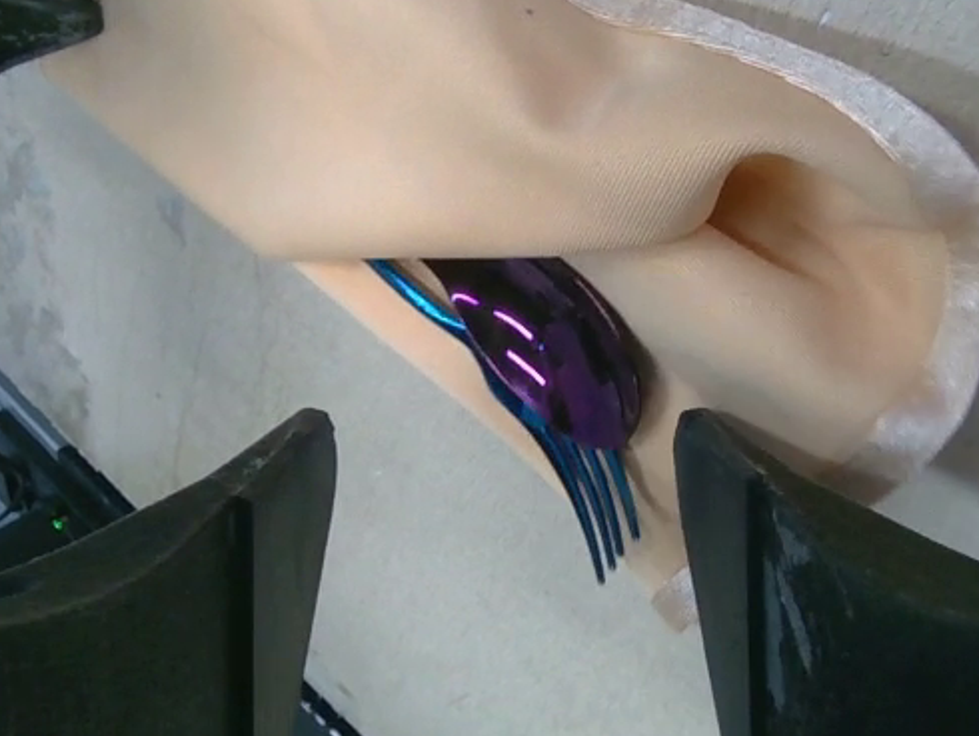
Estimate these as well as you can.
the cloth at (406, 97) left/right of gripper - Left.
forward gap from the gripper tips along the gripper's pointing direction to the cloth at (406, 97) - 0.053 m.
